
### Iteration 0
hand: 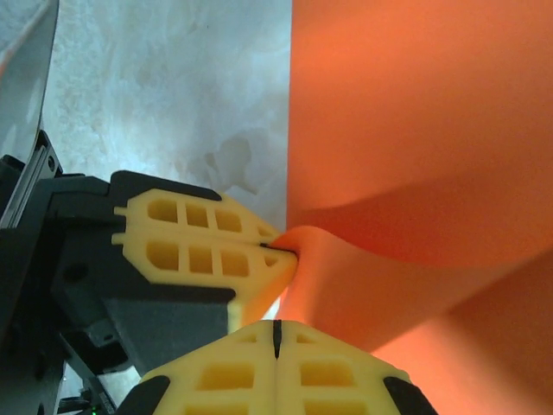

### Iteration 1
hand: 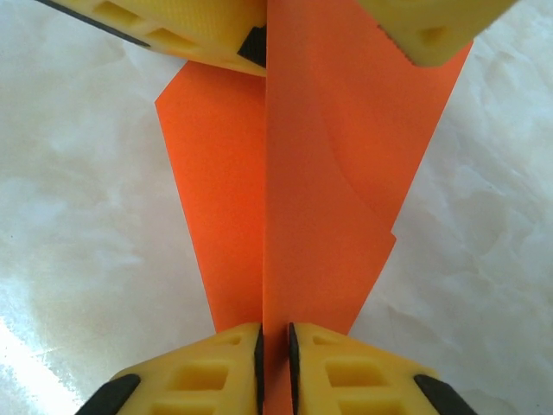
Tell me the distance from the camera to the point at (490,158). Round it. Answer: 14 cm.
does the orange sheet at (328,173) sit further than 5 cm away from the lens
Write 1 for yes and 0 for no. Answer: 1
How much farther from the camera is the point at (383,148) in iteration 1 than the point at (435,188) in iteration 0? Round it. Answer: 4 cm.
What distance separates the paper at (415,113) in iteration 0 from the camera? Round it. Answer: 10 cm.
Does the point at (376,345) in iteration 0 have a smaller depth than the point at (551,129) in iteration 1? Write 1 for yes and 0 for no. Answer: 1
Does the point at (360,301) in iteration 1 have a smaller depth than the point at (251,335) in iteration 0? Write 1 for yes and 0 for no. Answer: 0
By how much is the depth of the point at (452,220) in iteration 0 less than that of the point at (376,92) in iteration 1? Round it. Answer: 4 cm.
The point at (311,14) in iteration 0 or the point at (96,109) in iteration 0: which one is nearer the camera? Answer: The point at (311,14) in iteration 0.
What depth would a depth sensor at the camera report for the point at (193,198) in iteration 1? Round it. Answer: 12 cm.
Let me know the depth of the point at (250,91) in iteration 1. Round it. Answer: 13 cm.
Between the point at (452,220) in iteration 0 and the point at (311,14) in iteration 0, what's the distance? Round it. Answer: 8 cm.
